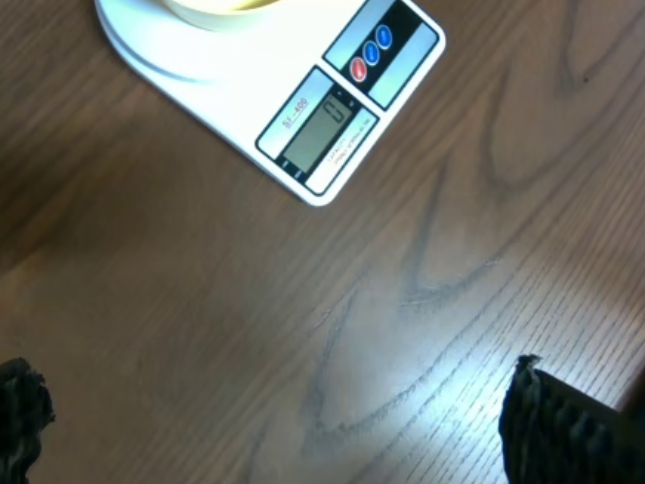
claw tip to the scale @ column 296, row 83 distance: 246 millimeters
